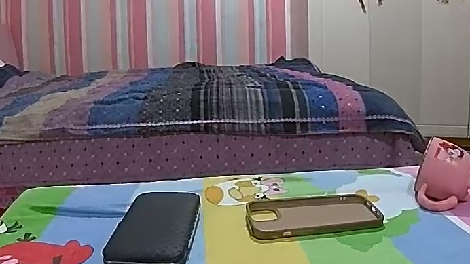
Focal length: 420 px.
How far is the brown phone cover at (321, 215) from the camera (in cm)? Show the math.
Actual size ~ 15.7 cm
Edge pixels: (246, 221), (379, 211)
Apparent size = sqrt((379 - 246)**2 + (221 - 211)**2) = 133 px
Distance from the camera = focal length * actual size / apparent size = 420 * 15.7 / 133 = 49.6 cm
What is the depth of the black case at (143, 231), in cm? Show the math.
Actual size ~ 8.5 cm
Edge pixels: (114, 231), (195, 231)
Apparent size = 195 - 114 = 81 px
Distance from the camera = focal length * actual size / apparent size = 420 * 8.5 / 81 = 44.1 cm
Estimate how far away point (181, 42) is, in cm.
303.5
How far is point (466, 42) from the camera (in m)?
2.582
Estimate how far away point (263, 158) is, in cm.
124.4
